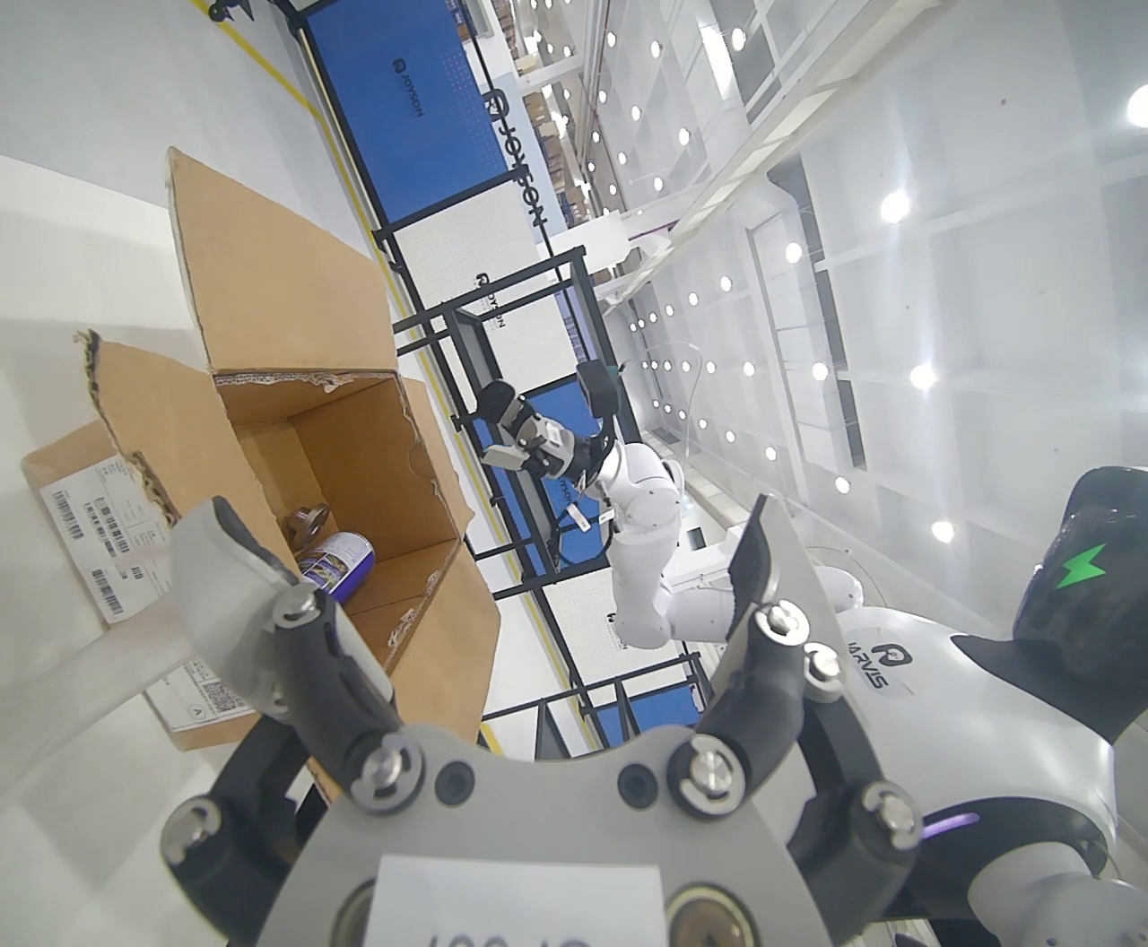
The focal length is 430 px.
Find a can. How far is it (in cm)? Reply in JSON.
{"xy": [336, 563], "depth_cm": 44.3}
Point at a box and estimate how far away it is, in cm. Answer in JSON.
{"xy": [273, 452], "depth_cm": 48.6}
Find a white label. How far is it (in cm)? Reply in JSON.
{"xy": [109, 527], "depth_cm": 25.6}
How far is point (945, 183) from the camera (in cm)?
334.1
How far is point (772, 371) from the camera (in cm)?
531.3
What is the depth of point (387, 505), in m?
0.559
